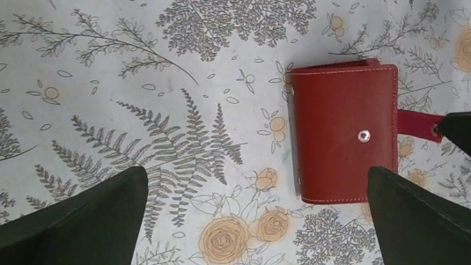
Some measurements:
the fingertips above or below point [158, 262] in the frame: above
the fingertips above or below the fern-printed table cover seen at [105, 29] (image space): below
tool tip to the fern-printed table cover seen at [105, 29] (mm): 155
